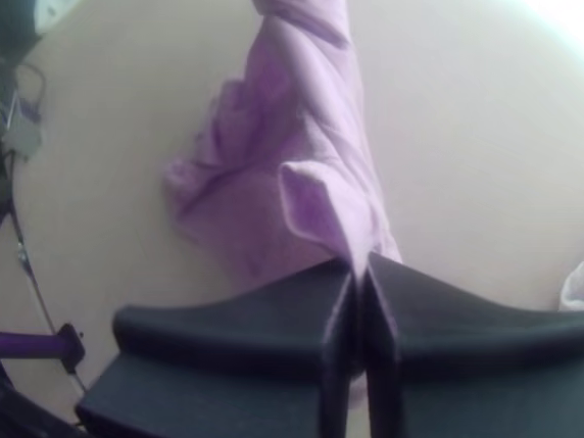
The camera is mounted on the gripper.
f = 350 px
camera-to-point at (500, 209) distance (centimetres): 28
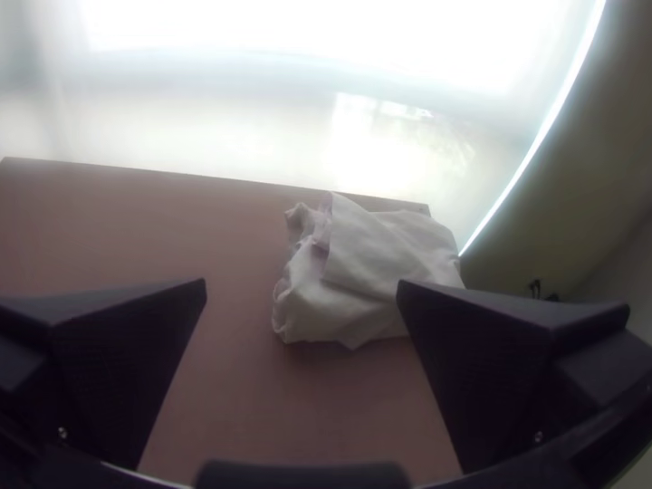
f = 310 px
camera-to-point at (275, 33) distance (centimetres): 51
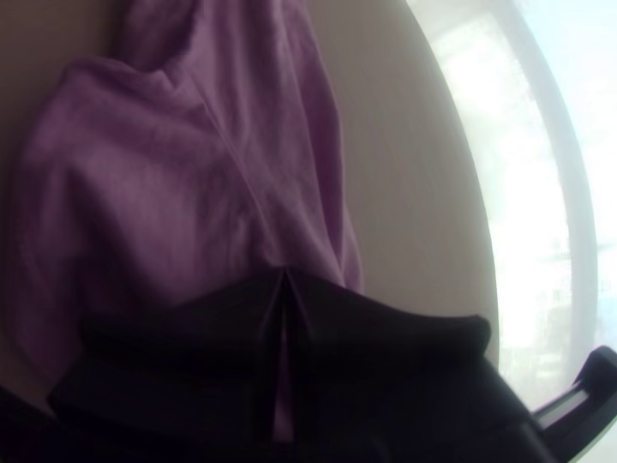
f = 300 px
camera-to-point at (297, 129) distance (centimetres): 12
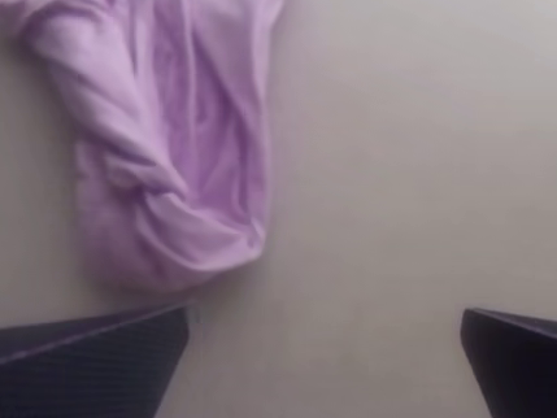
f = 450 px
camera-to-point at (394, 235) distance (centimetres): 24
